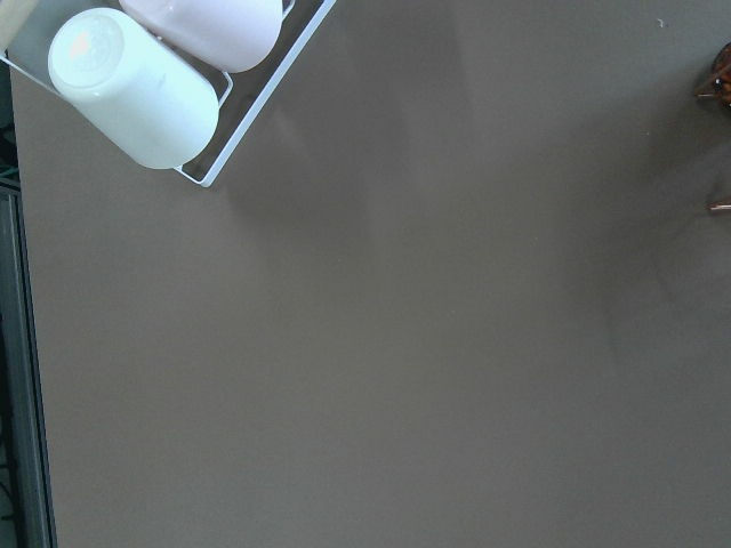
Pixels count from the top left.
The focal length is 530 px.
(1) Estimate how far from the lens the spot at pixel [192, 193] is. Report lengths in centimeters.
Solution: 44.7
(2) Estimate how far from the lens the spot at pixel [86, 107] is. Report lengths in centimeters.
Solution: 29.2
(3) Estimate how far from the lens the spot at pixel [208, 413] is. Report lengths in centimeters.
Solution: 43.4
